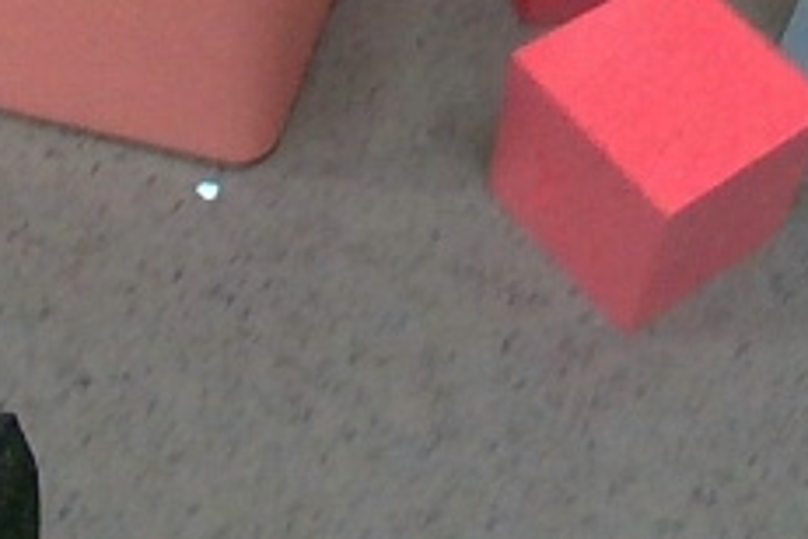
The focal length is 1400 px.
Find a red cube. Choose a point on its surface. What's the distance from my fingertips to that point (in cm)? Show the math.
Where the fingertips would meet: at (622, 473), depth ≈ 10.2 cm
Red cube: at (659, 131), depth ≈ 33.5 cm
Forward = object depth - fingertip depth = 33.5 - 10.2 = 23.3 cm
Right of the fingertips ≈ 3.2 cm
Down from the fingertips ≈ -4.0 cm
Total distance = sqrt(forward^2 + right^2 + down^2) = sqrt(23.3^2 + 3.2^2 + (-4.0)^2) = 23.9 cm
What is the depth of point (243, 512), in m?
0.327
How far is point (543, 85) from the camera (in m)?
0.340
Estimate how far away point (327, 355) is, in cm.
35.4
